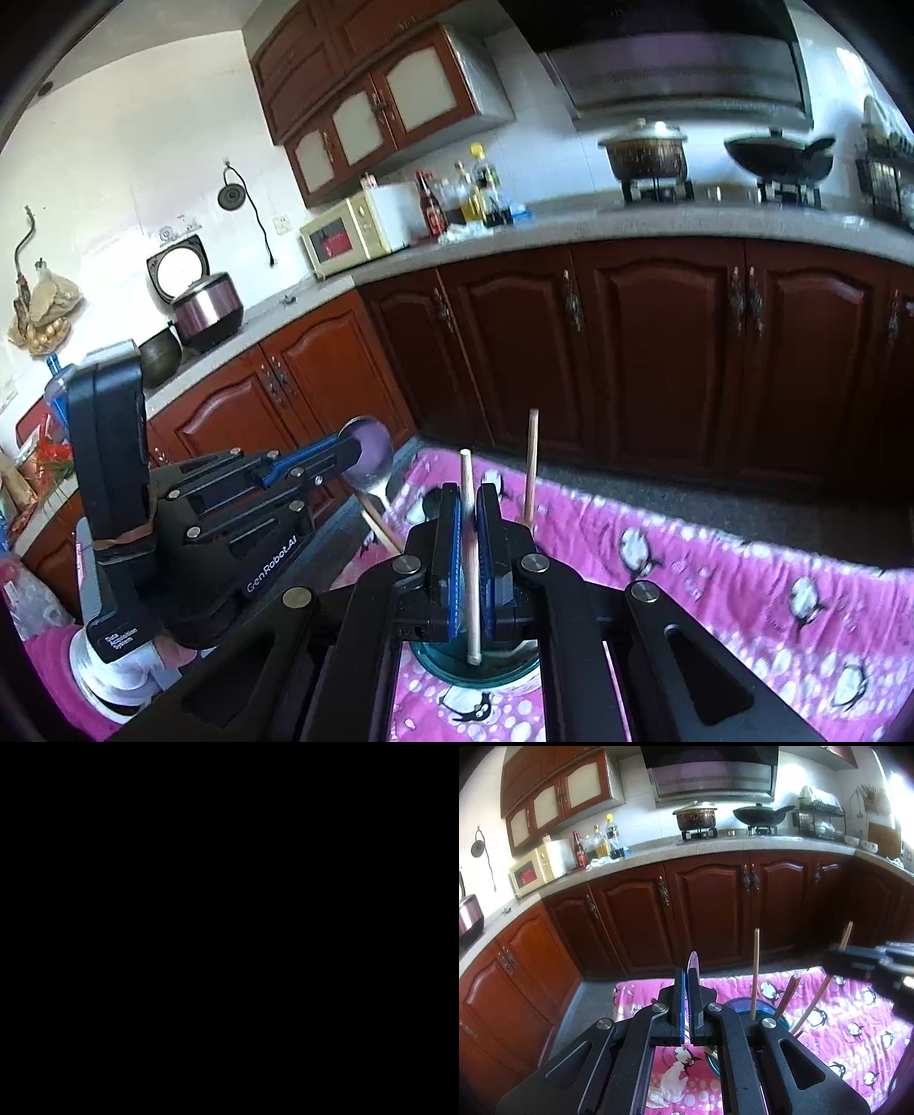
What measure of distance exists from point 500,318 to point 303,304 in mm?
631

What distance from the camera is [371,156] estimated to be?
1.110 m

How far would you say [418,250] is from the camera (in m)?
1.025

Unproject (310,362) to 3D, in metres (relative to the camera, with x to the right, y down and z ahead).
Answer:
(-0.496, -0.143, 1.092)

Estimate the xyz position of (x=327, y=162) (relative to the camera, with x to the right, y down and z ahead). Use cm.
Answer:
(-59.9, -109.7, 122.6)

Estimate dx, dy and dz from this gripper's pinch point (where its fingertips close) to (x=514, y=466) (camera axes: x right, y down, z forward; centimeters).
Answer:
(18.9, 18.1, 109.9)

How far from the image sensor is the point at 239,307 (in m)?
0.966

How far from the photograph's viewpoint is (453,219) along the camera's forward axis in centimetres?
114.1

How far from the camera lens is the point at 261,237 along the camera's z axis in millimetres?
1324

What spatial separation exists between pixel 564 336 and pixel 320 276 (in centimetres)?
122.7

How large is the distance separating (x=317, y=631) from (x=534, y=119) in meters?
1.457

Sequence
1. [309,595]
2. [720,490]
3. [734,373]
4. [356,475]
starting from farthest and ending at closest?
1. [720,490]
2. [734,373]
3. [356,475]
4. [309,595]

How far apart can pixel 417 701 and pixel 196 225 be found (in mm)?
1736

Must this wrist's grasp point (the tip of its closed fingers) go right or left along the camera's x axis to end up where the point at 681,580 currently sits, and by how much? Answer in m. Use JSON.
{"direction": "right", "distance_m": 0.202}

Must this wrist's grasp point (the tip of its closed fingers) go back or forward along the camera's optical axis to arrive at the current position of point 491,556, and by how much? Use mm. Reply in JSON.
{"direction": "back", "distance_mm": 45}

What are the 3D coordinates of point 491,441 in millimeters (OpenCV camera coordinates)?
(113, 133, 1281)

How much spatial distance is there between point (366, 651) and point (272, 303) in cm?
153.8

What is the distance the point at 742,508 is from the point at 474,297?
101.0 cm

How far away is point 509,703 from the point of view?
23.3cm

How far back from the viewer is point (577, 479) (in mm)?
1106

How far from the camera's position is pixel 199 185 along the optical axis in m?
1.009

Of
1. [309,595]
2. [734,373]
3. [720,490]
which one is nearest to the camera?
[309,595]

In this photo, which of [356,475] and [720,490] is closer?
[356,475]

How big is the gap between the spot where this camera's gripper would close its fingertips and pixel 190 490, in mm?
139

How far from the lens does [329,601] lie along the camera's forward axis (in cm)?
7.2

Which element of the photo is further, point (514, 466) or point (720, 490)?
point (514, 466)

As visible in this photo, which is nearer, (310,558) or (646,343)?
(646,343)
